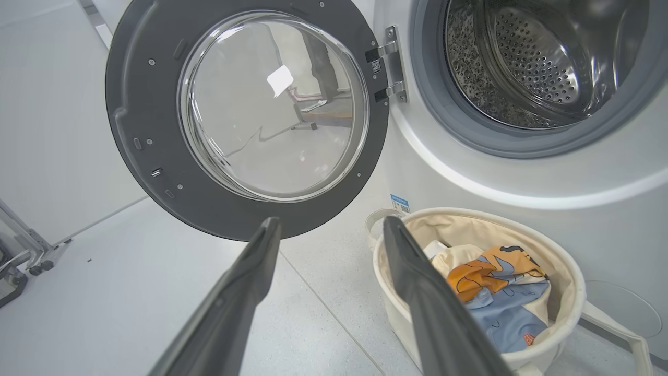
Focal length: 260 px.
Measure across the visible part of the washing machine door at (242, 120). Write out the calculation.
Physical span ≈ 47.2 cm
Opposite edges: (108, 120), (388, 120)
Apparent span = 388 - 108 = 280 px
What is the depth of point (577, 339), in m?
0.43
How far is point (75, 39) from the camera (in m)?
1.30
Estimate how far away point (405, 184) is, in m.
0.67
